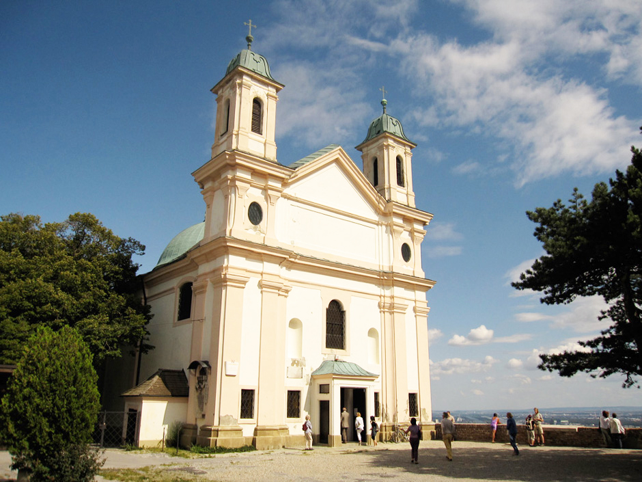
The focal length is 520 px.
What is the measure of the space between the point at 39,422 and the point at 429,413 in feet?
65.7

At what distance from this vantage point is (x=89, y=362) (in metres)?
11.0

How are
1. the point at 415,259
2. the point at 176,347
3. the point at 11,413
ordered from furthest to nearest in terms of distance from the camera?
the point at 415,259, the point at 176,347, the point at 11,413

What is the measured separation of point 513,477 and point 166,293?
18.3 metres

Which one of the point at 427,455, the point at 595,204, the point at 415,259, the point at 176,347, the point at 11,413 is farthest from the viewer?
the point at 415,259

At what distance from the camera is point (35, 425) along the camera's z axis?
32.7 ft

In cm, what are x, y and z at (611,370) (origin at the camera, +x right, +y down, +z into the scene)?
(790, 353, 1409)

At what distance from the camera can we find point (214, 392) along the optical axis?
19.5 m

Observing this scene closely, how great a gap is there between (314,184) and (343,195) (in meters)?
1.83

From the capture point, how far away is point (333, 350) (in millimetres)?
23703

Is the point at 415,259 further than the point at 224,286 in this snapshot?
Yes

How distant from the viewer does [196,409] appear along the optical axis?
796 inches

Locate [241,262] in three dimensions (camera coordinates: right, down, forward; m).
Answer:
(-3.30, 0.91, 21.47)

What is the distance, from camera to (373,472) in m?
14.2

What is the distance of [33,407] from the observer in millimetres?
10047

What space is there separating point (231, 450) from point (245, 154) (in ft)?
38.9

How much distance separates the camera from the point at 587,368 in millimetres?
14117

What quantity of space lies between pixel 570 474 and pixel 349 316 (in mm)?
12690

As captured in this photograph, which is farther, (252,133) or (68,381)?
(252,133)

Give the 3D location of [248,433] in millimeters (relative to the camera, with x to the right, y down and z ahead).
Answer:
(-2785, 7348, 19844)

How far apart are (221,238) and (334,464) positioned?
380 inches

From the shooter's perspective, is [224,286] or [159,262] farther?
[159,262]

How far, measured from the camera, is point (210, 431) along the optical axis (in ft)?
62.3
